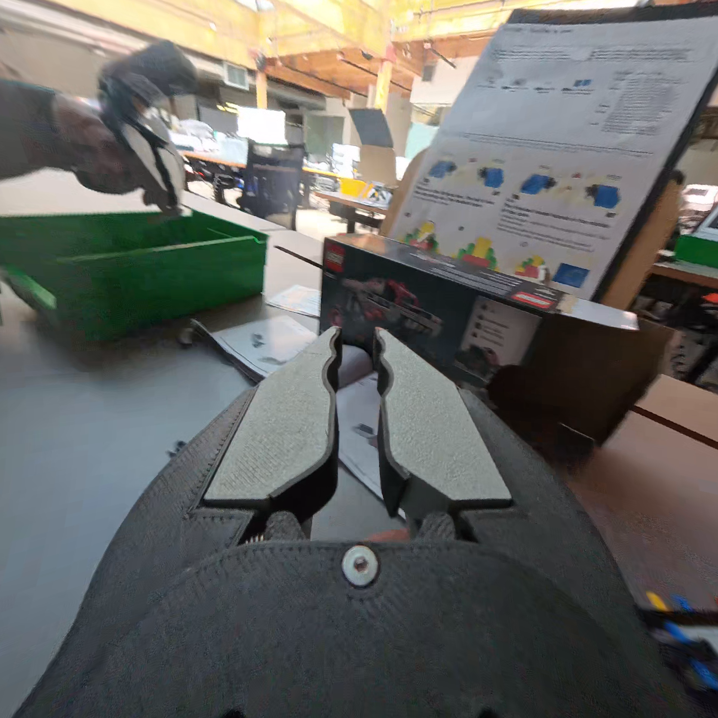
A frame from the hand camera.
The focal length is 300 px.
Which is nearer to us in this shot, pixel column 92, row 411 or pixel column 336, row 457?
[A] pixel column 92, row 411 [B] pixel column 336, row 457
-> [B]
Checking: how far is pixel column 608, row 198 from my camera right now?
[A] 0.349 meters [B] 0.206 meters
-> [A]
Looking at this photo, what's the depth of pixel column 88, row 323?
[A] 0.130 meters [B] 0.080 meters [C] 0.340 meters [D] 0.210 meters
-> [C]
